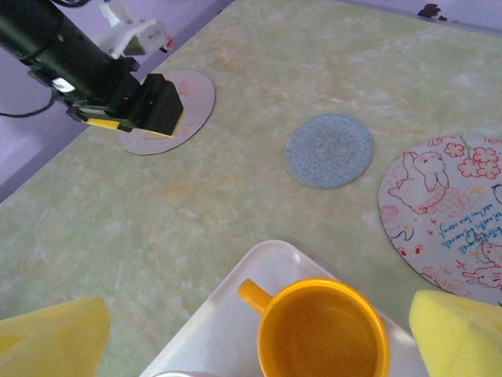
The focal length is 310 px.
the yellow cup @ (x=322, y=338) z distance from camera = 27.0 cm
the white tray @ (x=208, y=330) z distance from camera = 30.7 cm
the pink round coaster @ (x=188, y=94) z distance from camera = 50.4 cm
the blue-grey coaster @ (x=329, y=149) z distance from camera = 37.3 cm
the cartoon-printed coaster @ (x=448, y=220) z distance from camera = 29.7 cm
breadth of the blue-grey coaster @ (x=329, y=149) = 10.5 cm
